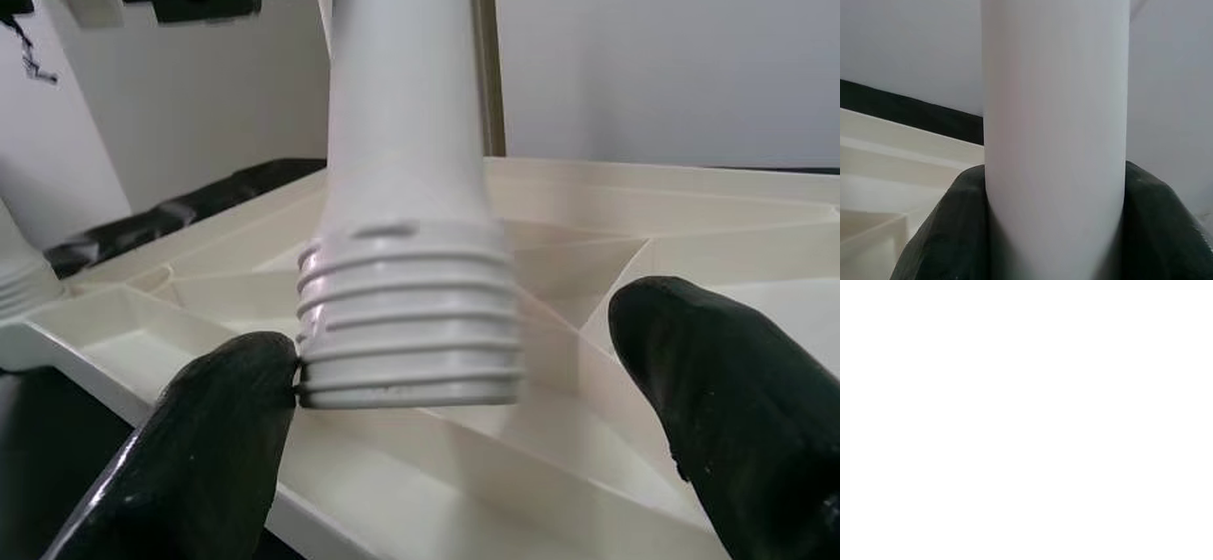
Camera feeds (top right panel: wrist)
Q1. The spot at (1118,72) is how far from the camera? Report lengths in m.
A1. approx. 0.070 m

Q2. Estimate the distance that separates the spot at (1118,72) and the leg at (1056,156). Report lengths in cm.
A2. approx. 2.3 cm

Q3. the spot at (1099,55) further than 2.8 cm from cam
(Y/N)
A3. Y

